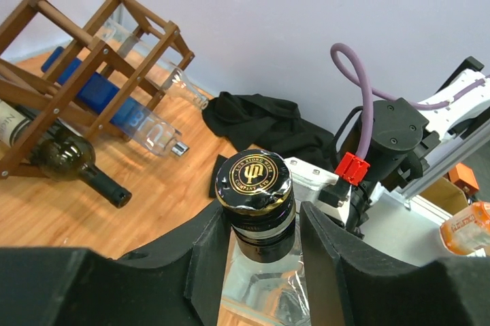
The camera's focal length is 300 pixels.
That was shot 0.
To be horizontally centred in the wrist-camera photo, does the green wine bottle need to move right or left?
Right.
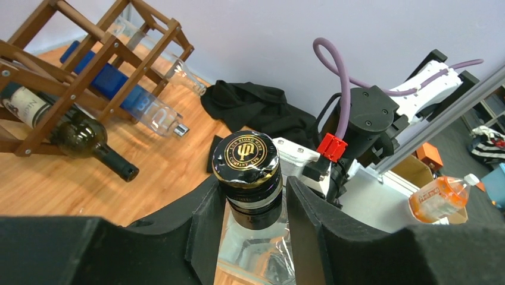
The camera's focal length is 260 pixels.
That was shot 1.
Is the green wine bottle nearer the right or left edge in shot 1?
Left.
